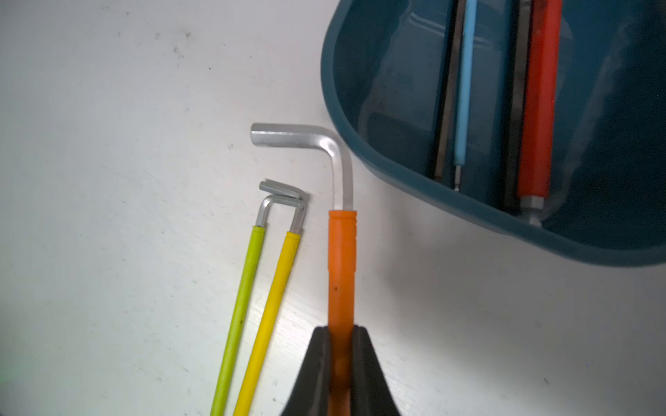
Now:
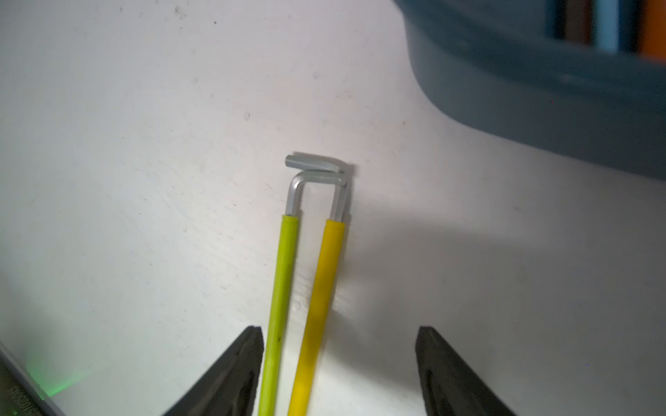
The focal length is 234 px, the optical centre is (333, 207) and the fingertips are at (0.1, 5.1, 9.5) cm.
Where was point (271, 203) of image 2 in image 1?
[244, 216]
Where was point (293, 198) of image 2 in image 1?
[263, 214]
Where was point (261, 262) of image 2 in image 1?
[230, 262]
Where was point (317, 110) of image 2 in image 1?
[286, 151]
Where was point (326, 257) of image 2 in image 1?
[285, 260]
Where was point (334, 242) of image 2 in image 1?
[291, 249]
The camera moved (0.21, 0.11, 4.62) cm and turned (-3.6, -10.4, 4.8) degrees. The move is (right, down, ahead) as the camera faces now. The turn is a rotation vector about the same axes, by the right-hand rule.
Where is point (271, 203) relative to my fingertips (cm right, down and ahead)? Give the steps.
In image 1: (244, 216)
Lens distortion: small
With the camera's turn undone = (244, 216) rotated by (3.6, 10.4, -4.8) degrees = (290, 207)
Parallax in x = 290 − 271 = 19 px
Pixels from centre = 290 − 333 = -43 px
Depth = (focal length × move right − pixels from centre × move ahead) ÷ parallax = (234 × 0.21 − (-43) × 4.62) ÷ 19 = (49.14 − (-198.66)) ÷ 19 = 247.8 ÷ 19 = 13.0 cm
Right of the camera = (x − centre x) × depth ÷ focal length = (271 − 333) × 13.0 ÷ 234 = -3.4 cm
Down from the camera = (y − centre y) × depth ÷ focal length = (203 − 207) × 13.0 ÷ 234 = -0.2 cm
From the fingertips = (right, down, depth) − fingertips = (-3.4, -0.2, 13.0) − (0.1, 5.1, 9.5) = (-3.5, -5.3, 3.5) cm
Between the fingers? no
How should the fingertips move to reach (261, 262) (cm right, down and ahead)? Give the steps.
In image 1: (230, 262)
Lens distortion: small
With the camera's turn undone = (230, 262) rotated by (3.6, 10.4, -4.8) degrees = (282, 250)
Parallax in x = 282 − 261 = 21 px
Pixels from centre = 282 − 333 = -51 px
Depth = (focal length × move right − pixels from centre × move ahead) ÷ parallax = (234 × 0.21 − (-51) × 4.62) ÷ 21 = (49.14 − (-235.62)) ÷ 21 = 284.76 ÷ 21 = 13.6 cm
Right of the camera ≈ -4.2 cm
Down from the camera ≈ 3.0 cm
From the fingertips = (right, down, depth) − fingertips = (-4.2, 3.0, 13.6) − (0.1, 5.1, 9.5) = (-4.3, -2.1, 4.1) cm
Between the fingers? no
